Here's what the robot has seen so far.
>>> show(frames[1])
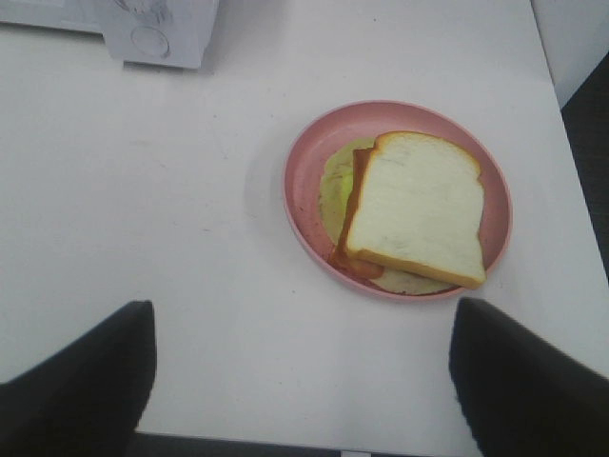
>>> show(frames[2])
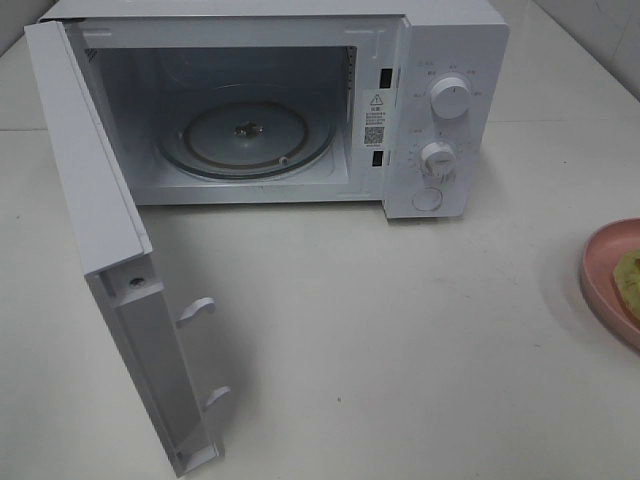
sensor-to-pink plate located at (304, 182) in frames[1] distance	451 mm.
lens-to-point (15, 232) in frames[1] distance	413 mm.
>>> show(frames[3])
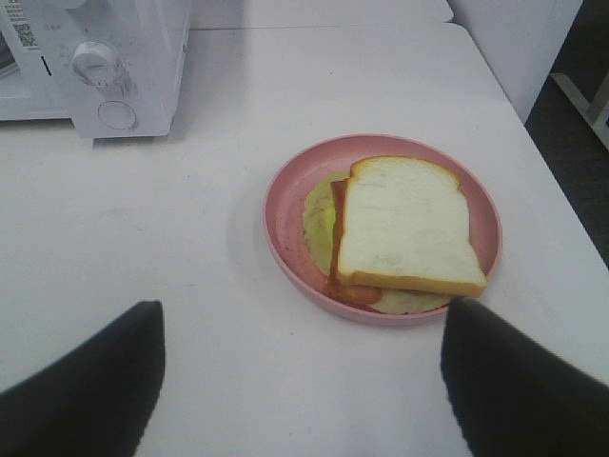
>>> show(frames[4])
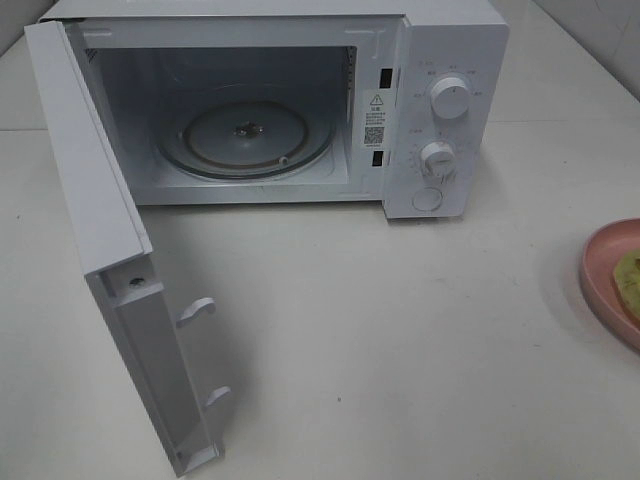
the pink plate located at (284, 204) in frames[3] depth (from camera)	453 mm.
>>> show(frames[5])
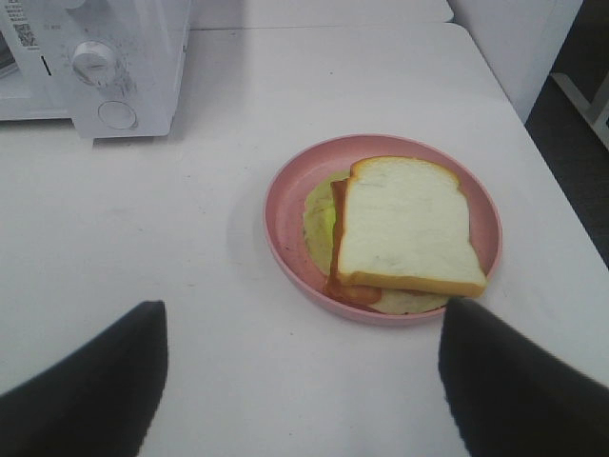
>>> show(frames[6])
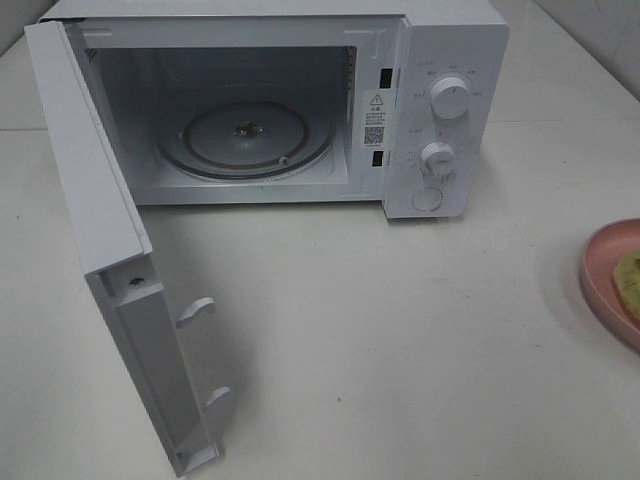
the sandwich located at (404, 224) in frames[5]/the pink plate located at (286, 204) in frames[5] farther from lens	The pink plate.
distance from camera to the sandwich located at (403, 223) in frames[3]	385 mm.
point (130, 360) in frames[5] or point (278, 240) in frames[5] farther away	Point (278, 240) in frames[5].
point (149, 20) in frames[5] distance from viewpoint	442 mm.
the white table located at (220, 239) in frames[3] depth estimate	440 mm.
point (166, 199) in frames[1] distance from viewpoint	440 mm.
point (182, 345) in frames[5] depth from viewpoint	372 mm.
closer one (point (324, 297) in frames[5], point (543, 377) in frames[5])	Point (543, 377) in frames[5].
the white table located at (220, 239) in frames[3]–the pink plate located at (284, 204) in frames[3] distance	69 mm.
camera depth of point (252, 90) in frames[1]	516 mm.
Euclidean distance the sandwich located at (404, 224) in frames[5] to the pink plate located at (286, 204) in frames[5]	121 mm.
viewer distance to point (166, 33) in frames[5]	510 mm.
